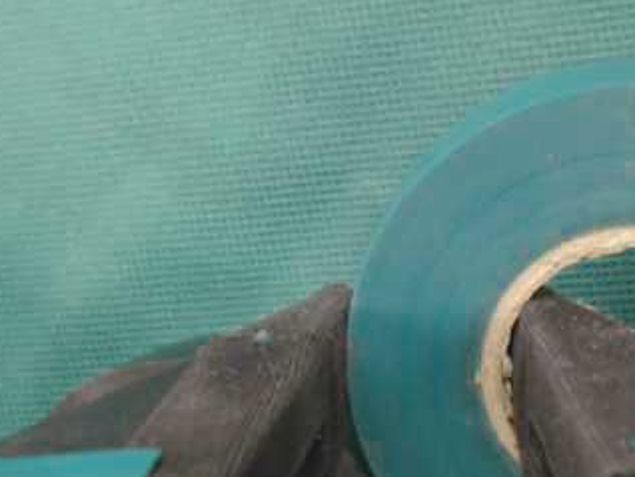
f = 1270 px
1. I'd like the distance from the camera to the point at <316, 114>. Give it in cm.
I'd estimate 20 cm.
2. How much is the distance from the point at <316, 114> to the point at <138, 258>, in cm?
Best guess: 4 cm.
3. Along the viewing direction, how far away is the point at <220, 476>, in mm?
The point at <220, 476> sits about 99 mm away.
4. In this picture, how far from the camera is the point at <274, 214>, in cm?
About 21 cm.
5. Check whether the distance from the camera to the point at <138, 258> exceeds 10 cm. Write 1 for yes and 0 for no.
1
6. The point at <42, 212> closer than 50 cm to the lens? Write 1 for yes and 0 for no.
1
